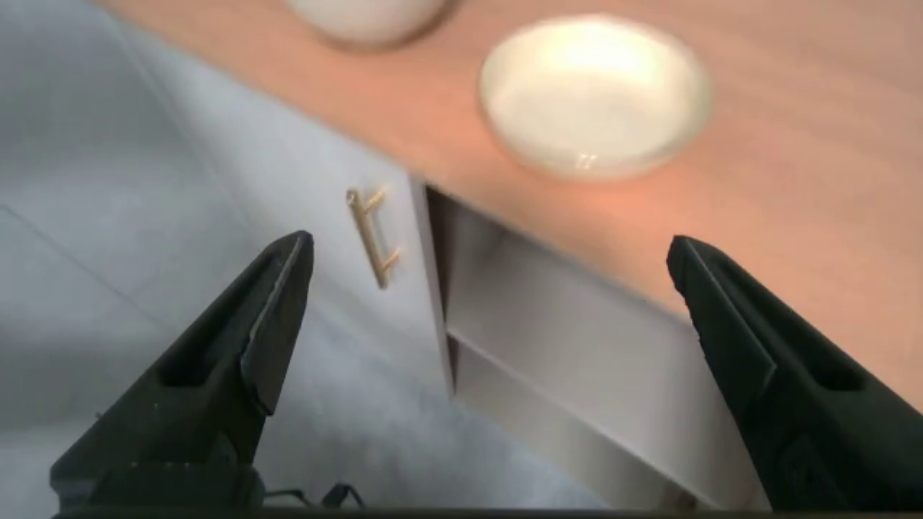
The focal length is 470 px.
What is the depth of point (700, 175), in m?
0.300
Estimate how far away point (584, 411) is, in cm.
58.1
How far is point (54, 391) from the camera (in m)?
0.693
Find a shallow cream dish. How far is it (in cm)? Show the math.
Pixel: (596, 95)
Endpoints: (488, 118), (702, 72)
Size in pixels = sqrt((702 - 488)^2 + (118 - 72)^2) = 219 px
Physical size ≈ 14.7 cm
Depth = focal length * physical size / size in pixels = 470 * 14.7 / 219 = 31.5 cm
